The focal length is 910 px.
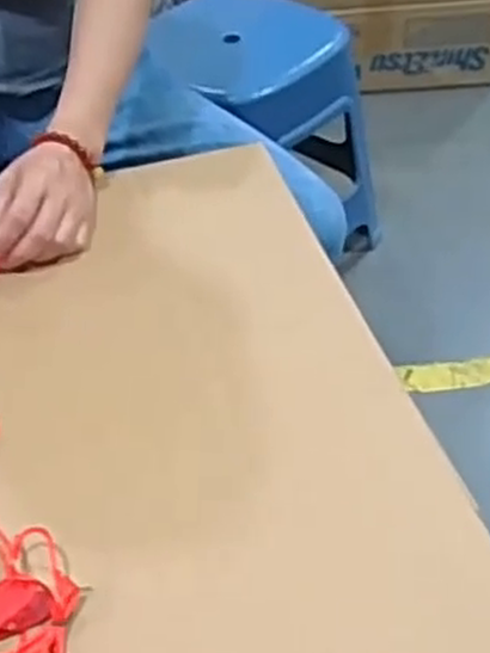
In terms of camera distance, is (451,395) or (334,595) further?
(451,395)

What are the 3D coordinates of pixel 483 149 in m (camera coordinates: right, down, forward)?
(0.412, -0.304, 1.610)

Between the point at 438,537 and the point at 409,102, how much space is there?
1.334 meters

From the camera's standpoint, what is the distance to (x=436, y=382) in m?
1.159

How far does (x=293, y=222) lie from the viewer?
2.372ft

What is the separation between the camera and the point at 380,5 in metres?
1.595

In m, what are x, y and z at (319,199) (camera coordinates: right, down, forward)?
(0.071, -0.120, 0.885)

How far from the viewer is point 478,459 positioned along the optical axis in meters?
1.086

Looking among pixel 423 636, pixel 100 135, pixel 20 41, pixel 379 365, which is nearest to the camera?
pixel 423 636

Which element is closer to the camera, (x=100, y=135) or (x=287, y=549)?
(x=287, y=549)

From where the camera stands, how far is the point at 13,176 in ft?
2.362

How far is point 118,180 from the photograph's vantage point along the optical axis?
791 mm

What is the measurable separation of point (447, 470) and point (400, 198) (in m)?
1.057

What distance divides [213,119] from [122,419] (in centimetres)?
44.2

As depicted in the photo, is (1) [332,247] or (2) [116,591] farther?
(1) [332,247]

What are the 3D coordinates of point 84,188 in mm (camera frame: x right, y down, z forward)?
(-131, -112, 750)

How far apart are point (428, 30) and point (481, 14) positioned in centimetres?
9.0

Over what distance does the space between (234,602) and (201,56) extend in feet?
2.732

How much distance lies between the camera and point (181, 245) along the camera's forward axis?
2.337 feet

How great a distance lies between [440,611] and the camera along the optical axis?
47.6 cm

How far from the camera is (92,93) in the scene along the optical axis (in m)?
0.777

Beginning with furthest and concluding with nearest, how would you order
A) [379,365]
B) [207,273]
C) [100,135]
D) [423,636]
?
[100,135] → [207,273] → [379,365] → [423,636]

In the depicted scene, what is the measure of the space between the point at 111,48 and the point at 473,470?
0.626 metres
